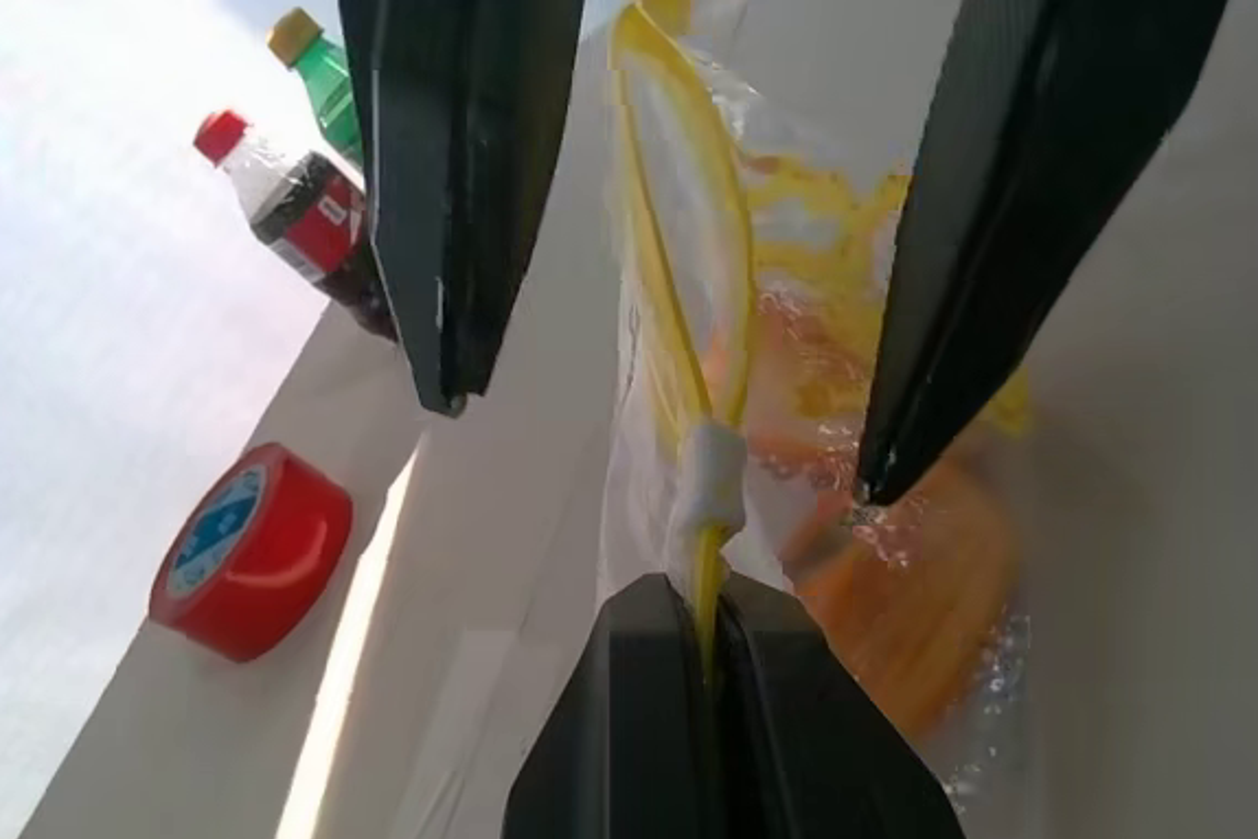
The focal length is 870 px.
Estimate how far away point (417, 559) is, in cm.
39.3
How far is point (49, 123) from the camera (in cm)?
74.0
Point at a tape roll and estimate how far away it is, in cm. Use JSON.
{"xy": [253, 557], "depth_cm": 42.5}
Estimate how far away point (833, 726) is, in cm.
6.7
